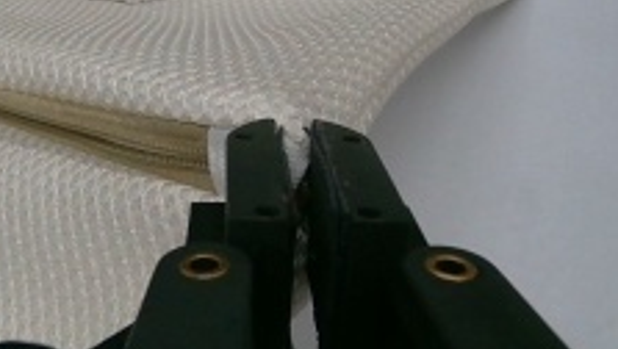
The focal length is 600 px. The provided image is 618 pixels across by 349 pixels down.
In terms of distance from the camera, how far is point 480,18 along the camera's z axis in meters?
0.25

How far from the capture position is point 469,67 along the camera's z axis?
0.755ft

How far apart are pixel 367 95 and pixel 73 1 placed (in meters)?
0.17

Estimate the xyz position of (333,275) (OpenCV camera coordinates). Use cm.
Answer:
(0.3, 1.3, 8.1)

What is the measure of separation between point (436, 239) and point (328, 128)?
8.8 centimetres

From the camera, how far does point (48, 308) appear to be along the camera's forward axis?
0.467ft

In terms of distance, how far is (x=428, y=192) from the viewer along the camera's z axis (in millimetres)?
194

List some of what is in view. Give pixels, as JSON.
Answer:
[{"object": "pouch", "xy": [112, 54]}]

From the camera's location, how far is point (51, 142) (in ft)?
0.59

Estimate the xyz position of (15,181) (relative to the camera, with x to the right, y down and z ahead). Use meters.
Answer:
(-0.088, 0.002, 0.171)

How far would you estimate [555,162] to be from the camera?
0.20m

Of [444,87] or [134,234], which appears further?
[444,87]

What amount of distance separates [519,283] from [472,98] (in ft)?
0.24

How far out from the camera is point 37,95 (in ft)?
0.59

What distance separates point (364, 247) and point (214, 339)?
0.03m

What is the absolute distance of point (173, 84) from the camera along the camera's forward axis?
0.495ft

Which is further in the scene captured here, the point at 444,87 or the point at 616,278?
the point at 444,87

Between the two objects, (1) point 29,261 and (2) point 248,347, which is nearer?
(2) point 248,347
